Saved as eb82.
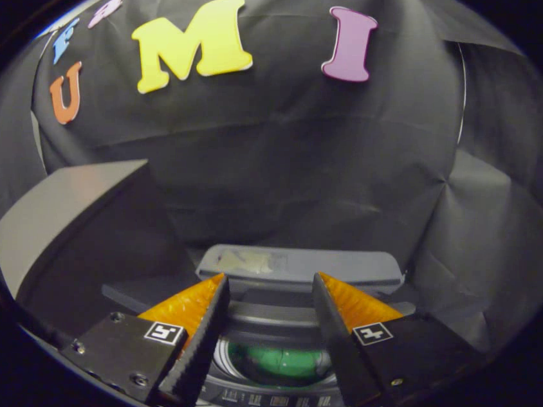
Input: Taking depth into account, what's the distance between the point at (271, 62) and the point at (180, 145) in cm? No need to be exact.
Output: around 41 cm
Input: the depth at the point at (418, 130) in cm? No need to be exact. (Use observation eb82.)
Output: around 44 cm
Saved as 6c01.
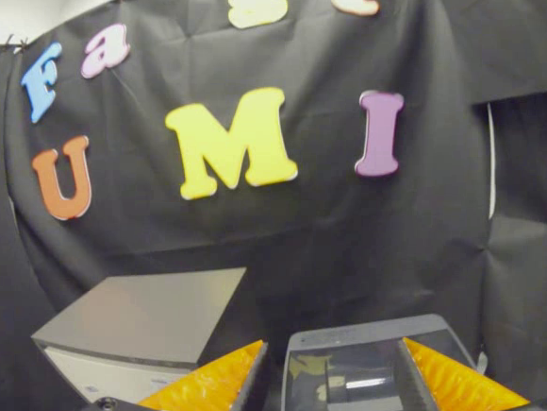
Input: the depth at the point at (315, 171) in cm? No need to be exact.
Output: around 89 cm
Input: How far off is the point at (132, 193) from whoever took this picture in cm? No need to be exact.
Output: around 96 cm
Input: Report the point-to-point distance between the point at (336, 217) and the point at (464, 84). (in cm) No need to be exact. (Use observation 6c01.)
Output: around 66 cm
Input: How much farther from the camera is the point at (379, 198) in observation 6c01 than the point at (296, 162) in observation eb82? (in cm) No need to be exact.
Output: 27 cm
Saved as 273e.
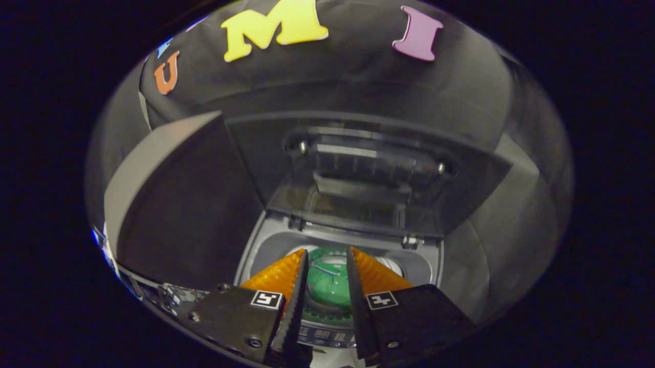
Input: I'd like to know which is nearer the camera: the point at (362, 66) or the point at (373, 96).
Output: the point at (362, 66)
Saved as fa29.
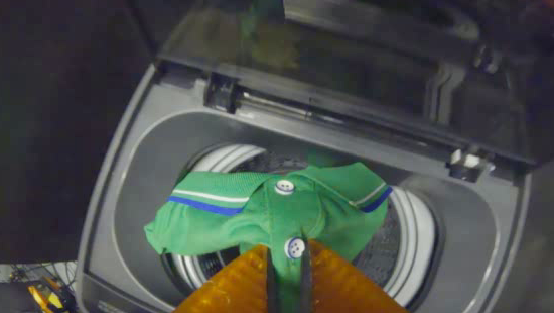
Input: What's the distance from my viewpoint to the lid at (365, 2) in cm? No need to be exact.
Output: around 15 cm
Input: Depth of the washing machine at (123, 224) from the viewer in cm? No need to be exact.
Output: around 27 cm
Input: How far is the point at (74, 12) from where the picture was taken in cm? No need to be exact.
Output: around 21 cm
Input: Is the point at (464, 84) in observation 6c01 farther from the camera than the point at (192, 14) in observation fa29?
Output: yes
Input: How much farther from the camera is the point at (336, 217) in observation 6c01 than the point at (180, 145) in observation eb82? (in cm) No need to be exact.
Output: 32 cm
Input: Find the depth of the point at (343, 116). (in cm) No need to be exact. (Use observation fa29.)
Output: around 27 cm
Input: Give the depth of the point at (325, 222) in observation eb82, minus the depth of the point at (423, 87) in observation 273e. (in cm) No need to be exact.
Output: 41 cm
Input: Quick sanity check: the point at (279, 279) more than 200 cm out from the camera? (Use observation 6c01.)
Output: no
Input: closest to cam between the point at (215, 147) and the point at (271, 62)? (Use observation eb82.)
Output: the point at (271, 62)
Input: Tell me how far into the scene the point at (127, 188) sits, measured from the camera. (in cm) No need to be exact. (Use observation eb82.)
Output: around 24 cm
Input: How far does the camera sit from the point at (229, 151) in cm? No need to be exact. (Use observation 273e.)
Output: around 25 cm
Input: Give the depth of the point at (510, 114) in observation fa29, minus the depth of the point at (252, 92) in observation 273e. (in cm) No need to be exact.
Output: -26 cm
